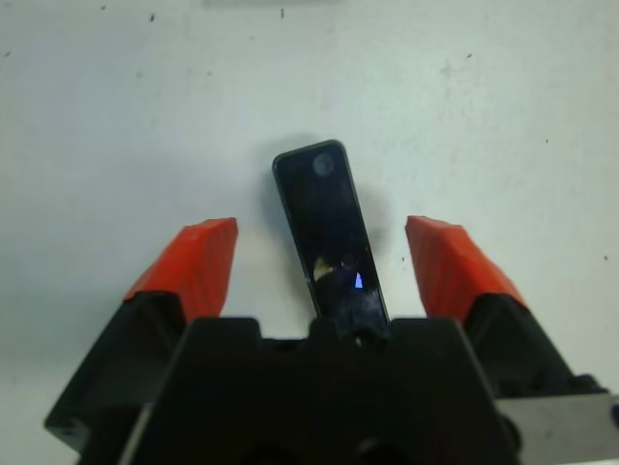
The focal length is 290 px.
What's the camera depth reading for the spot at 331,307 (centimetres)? 11.4 cm
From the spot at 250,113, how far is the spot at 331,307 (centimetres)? 8.2 cm
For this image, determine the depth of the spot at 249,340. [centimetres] 5.6 cm
